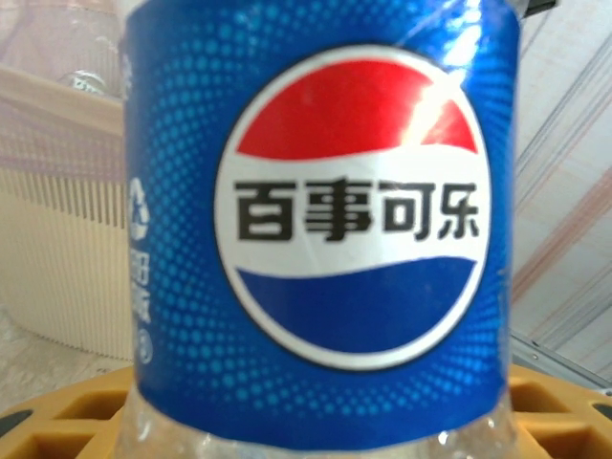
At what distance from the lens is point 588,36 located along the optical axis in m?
0.449

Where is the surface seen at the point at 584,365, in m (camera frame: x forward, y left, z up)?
(0.629, -0.482, -0.237)

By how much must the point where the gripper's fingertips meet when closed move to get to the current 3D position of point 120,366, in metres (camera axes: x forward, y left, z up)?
(0.302, 0.195, -0.115)

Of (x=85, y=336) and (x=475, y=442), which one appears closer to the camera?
(x=475, y=442)

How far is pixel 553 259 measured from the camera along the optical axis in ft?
1.891

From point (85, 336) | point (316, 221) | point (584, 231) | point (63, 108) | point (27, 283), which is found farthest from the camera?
point (584, 231)

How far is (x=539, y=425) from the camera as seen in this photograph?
5.6 cm

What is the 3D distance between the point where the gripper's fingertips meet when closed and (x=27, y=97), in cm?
22.1

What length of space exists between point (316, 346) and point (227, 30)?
1.75 inches

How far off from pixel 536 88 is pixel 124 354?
602 mm

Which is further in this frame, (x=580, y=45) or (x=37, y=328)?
(x=580, y=45)

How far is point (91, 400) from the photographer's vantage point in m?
0.066

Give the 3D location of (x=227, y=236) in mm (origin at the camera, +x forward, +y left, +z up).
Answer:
(52, 10, -1)

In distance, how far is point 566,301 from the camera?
1.955 ft

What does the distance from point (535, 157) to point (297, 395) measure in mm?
592

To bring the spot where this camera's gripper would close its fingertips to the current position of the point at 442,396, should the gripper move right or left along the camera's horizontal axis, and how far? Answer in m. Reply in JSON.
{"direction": "right", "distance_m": 0.020}

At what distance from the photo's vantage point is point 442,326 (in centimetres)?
5.4

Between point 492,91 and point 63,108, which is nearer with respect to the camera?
point 492,91

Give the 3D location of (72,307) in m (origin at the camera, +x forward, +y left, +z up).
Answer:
(0.347, 0.216, -0.076)

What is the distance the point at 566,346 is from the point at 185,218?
76.9cm

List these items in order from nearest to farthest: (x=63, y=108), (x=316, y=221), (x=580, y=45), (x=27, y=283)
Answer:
(x=316, y=221) < (x=63, y=108) < (x=27, y=283) < (x=580, y=45)

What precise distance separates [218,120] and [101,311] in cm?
35.5

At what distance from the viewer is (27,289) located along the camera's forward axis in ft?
1.118

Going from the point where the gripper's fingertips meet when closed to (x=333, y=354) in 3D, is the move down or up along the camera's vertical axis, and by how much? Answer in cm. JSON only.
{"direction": "up", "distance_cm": 1.7}

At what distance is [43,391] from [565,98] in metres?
0.689

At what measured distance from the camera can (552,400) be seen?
0.207ft

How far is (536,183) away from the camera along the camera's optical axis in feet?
1.768
